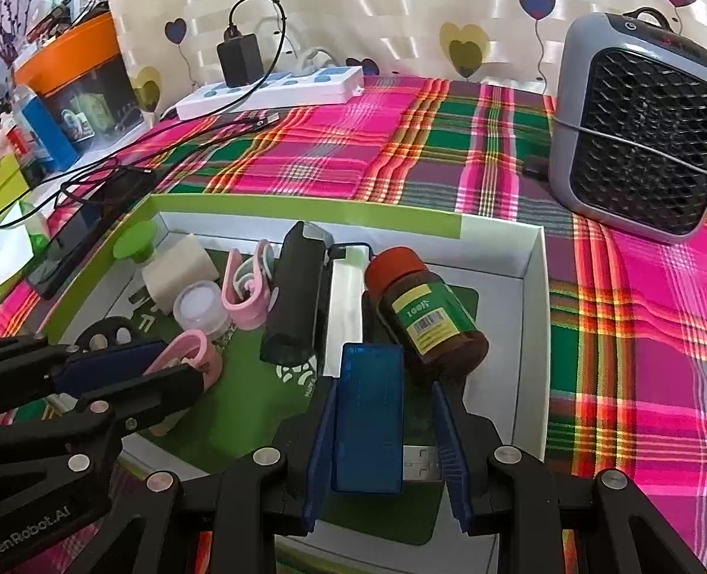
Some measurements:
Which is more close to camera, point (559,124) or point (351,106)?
Point (559,124).
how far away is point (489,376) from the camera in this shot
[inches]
5.4 inches.
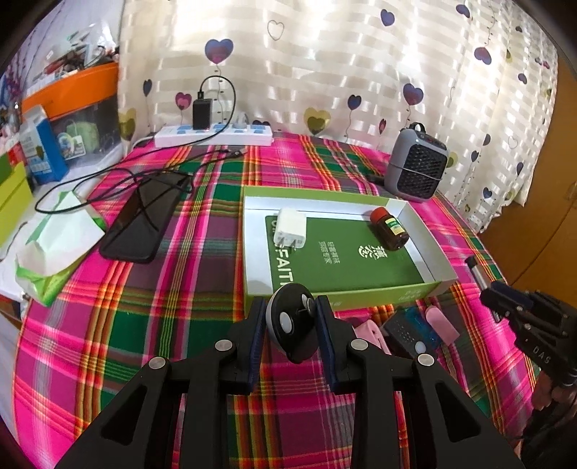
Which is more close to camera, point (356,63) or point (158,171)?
Point (158,171).
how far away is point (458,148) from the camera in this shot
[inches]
21.1 inches.
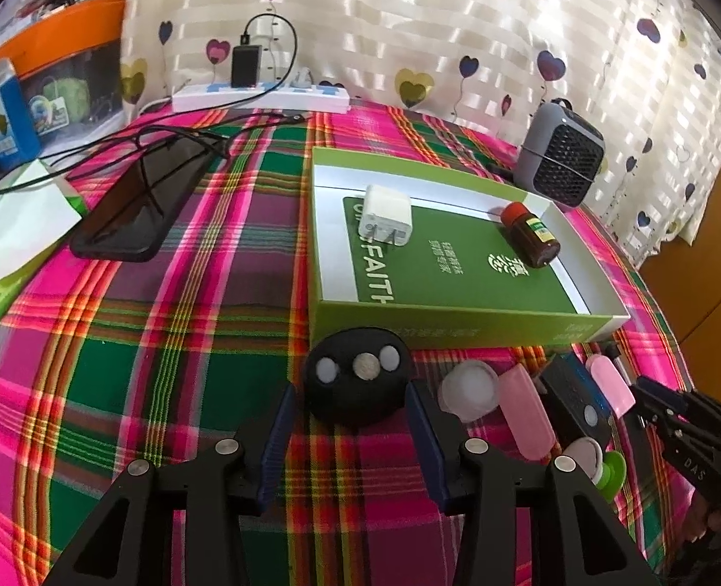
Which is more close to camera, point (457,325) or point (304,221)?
Point (457,325).
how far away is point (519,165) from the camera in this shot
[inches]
12.6 inches.
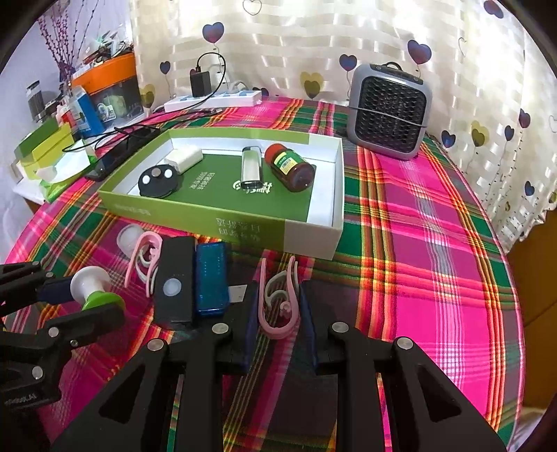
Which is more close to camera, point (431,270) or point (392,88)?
Point (431,270).
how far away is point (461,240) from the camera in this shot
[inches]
6.6 inches.
